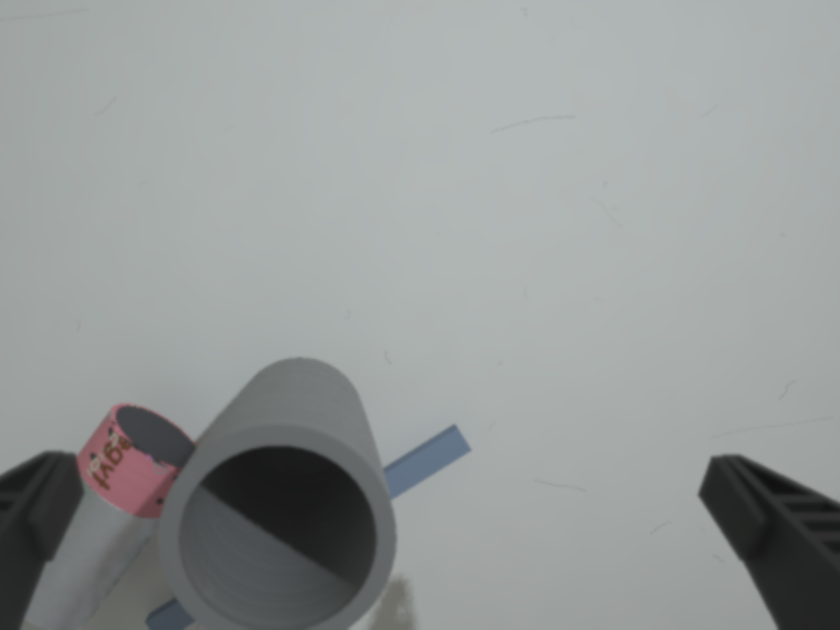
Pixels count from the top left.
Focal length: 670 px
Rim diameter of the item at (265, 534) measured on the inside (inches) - 1.6 inches
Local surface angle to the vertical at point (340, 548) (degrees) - 1 deg
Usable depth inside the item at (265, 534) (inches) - 3.2 inches
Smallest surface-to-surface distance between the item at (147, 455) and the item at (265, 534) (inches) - 0.3 inches
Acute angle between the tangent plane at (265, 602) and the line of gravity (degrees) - 1 deg
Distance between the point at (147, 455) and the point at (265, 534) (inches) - 1.6 inches
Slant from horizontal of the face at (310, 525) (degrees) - 88 deg
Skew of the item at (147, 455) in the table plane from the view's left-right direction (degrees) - 53 deg
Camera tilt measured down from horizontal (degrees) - 80 deg
